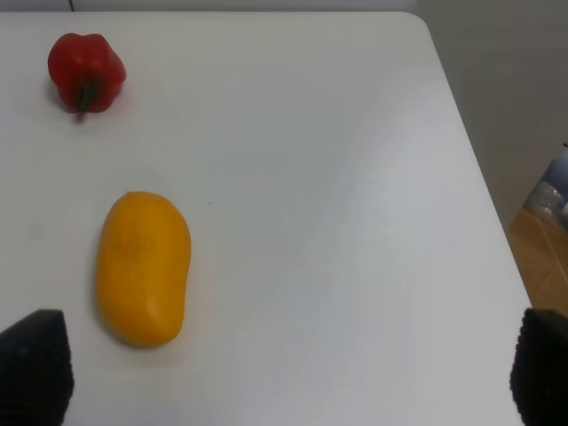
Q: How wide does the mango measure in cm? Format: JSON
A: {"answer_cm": 6.4}
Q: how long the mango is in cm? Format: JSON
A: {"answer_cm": 11.4}
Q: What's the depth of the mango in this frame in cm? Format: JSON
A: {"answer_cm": 37.4}
